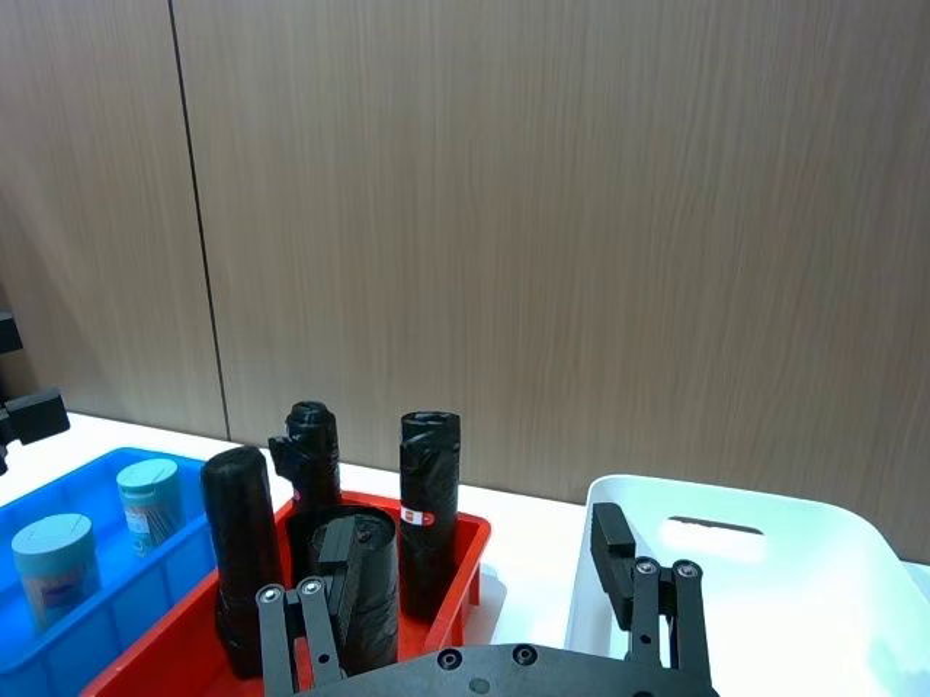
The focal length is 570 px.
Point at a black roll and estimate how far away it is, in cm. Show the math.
Position in the image: (234, 478)
Edge pixels: (218, 565), (280, 559)
Size in pixels = √((280 - 218)² + (565 - 559)²) = 62 px
True size ≈ 3.9 cm
Distance from the camera = focal length × true size / size in pixels = 570 × 3.9 / 62 = 35.9 cm
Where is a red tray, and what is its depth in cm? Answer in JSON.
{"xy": [176, 659], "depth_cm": 36.1}
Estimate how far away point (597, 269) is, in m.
0.540
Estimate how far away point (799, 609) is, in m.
0.426
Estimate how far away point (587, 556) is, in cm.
39.9
